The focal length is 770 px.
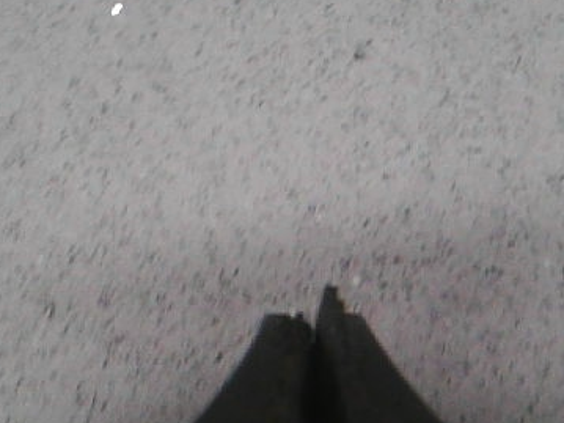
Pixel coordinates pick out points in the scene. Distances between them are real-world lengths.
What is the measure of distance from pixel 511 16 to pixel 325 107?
0.088 m

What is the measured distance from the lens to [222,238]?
0.962 feet

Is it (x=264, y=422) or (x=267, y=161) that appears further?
(x=267, y=161)

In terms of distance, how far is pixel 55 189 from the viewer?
0.305m

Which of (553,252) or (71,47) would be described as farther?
(71,47)

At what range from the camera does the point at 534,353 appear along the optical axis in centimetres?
27.0

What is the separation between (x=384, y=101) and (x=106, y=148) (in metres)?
0.112

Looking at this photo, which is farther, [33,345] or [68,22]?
[68,22]

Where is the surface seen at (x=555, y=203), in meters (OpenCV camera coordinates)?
(0.104, -0.003, 0.288)

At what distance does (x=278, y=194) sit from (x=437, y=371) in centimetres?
8.8

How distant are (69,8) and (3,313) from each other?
13.2 centimetres

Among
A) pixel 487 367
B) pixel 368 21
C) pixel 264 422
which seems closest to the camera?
pixel 264 422

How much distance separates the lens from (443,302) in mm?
279

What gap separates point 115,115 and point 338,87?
91 mm

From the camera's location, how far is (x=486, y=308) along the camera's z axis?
0.908ft

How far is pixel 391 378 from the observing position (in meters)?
0.099

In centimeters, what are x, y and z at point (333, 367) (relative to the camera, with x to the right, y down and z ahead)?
(0.7, 2.1, 10.3)

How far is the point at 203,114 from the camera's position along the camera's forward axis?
31.1cm

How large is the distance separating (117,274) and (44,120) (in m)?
0.073

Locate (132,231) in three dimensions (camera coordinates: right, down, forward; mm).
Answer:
(-57, 8, 297)

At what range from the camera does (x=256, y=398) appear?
92 mm

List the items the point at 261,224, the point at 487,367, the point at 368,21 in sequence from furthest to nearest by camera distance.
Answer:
the point at 368,21
the point at 261,224
the point at 487,367

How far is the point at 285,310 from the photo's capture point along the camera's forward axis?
0.282 m
